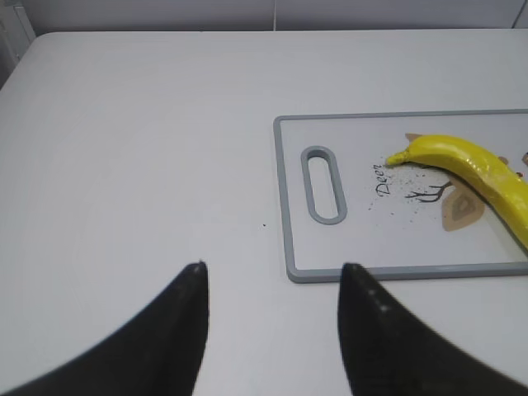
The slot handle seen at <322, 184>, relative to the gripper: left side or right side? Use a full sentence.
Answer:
To grasp the slot handle seen at <322, 184>, the jaws have to slide right.
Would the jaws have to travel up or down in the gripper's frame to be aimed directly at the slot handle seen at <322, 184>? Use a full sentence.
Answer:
In the gripper frame, the vertical direction toward the slot handle seen at <322, 184> is down.
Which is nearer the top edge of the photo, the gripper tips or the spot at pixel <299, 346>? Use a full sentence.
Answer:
The gripper tips are closer to the top edge than the spot at pixel <299, 346>.
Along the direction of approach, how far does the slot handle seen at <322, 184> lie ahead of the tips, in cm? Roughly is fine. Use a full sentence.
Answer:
The fingertips would come level with the slot handle seen at <322, 184> after a forward move of 32 centimeters.
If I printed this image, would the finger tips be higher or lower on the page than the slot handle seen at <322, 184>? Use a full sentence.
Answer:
The finger tips are lower in the image.
